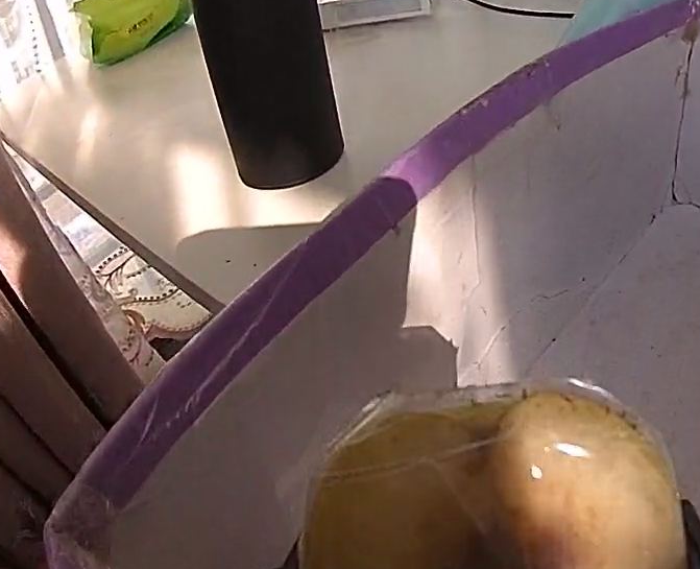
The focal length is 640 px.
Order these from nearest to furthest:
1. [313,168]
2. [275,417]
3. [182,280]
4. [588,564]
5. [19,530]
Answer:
[588,564] < [275,417] < [182,280] < [313,168] < [19,530]

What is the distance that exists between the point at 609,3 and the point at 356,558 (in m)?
0.240

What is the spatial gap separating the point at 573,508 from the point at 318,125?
29.5 centimetres

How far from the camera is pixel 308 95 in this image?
0.340 metres

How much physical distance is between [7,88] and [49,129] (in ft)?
0.902

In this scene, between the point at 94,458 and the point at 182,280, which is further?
the point at 182,280

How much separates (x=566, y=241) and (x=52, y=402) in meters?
0.527

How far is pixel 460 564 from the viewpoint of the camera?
3.28 inches

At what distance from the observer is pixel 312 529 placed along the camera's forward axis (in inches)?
3.63

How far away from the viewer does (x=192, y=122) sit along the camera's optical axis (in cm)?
46.9

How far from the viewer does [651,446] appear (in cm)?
9.6

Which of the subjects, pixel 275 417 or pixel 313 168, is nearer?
pixel 275 417

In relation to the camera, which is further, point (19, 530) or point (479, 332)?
point (19, 530)

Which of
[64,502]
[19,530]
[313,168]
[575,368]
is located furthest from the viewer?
[19,530]

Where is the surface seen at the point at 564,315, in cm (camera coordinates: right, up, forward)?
(8.9, -1.2, 25.8)

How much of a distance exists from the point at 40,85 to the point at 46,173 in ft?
0.974

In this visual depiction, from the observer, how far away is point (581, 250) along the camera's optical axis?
0.251 m

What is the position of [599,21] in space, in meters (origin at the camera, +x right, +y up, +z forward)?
(0.096, 0.112, 0.236)

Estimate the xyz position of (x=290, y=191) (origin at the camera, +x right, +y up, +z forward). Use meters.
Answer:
(-0.035, 0.052, 0.361)

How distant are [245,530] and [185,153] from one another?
1.065ft

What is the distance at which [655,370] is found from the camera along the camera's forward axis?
0.232 meters

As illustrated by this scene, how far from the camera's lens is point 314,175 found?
0.363 m

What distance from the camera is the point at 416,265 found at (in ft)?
0.597
